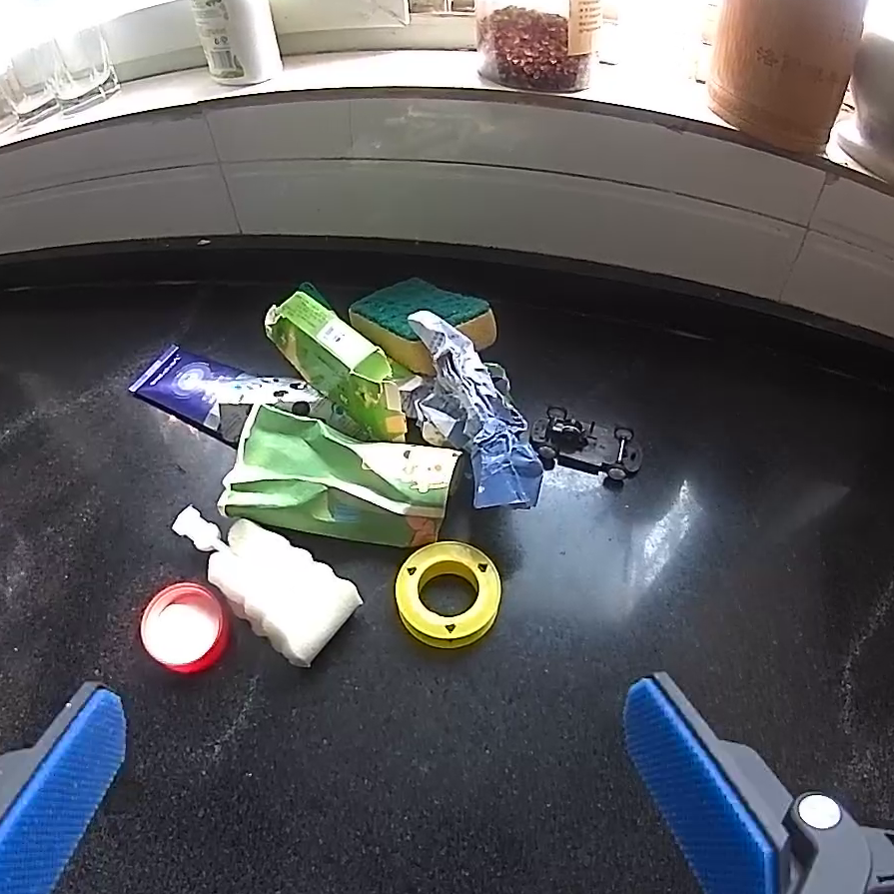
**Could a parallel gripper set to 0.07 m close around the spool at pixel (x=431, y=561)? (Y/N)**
Y

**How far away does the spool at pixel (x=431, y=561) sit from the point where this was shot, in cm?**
33.3

